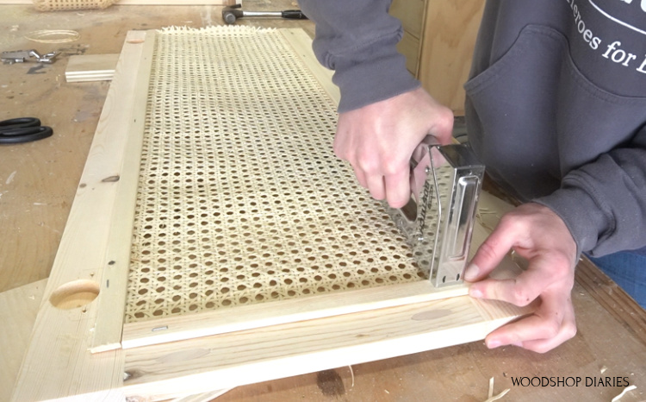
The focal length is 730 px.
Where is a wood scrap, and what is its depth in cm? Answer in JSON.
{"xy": [91, 67], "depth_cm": 137.5}
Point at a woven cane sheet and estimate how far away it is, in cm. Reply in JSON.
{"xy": [247, 185], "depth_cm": 94.0}
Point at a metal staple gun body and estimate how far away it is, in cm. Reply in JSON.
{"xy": [441, 208], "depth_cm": 74.0}
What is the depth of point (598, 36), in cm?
83.0
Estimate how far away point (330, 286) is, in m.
0.78
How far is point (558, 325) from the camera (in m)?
0.77
